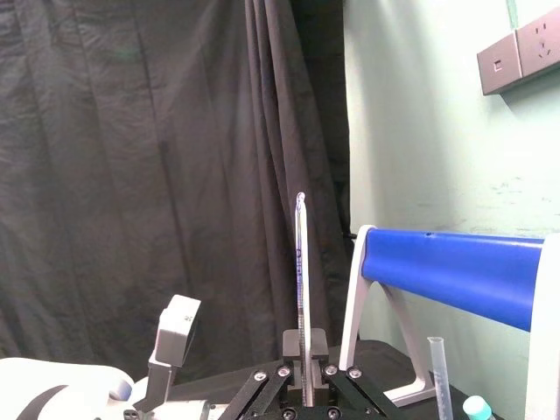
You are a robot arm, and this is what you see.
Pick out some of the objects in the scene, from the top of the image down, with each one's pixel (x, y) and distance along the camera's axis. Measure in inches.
1. wall power socket: [538, 40]; 22.1 in
2. black curtain: [151, 151]; 45.1 in
3. blue and white rack: [514, 282]; 10.4 in
4. clear plastic tube: [441, 379]; 16.6 in

